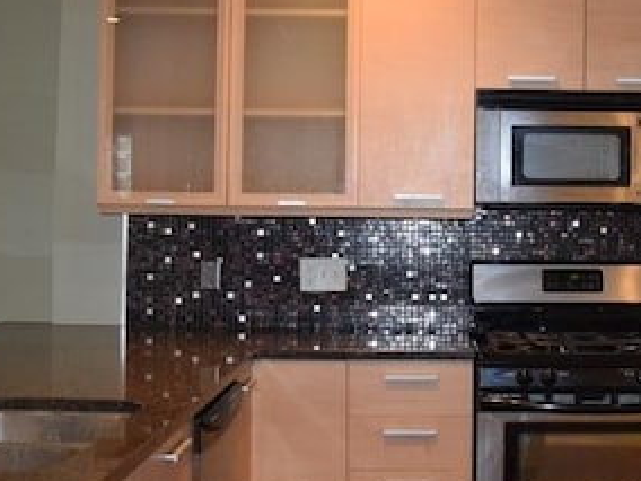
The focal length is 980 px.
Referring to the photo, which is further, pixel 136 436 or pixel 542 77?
pixel 542 77

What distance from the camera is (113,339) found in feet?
11.0

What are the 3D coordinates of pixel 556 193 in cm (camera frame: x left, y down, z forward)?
(-78, -15, 317)

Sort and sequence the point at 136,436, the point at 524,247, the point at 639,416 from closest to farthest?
the point at 136,436, the point at 639,416, the point at 524,247

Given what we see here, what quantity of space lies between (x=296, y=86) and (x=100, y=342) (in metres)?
1.04

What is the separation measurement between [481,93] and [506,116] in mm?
115

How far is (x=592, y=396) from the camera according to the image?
2899 millimetres

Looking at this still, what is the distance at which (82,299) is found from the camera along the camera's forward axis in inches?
146

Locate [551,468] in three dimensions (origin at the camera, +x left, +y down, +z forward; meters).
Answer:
(-0.69, 0.68, 2.92)

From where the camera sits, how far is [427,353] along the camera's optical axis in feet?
9.95

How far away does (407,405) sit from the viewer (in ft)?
9.96

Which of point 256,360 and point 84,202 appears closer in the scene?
point 256,360

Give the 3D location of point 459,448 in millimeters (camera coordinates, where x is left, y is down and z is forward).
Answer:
(-425, 633, 3011)

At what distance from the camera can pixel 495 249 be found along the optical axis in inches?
139

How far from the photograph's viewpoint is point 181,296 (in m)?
3.68

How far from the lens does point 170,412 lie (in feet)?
7.09

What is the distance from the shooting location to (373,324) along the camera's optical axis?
3.58 metres

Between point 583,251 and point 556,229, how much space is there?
0.43ft

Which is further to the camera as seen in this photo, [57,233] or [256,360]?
[57,233]

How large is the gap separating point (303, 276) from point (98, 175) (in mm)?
781

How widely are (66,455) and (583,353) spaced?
157 cm

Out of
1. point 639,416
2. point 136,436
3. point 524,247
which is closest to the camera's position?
point 136,436

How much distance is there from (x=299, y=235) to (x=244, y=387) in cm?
81
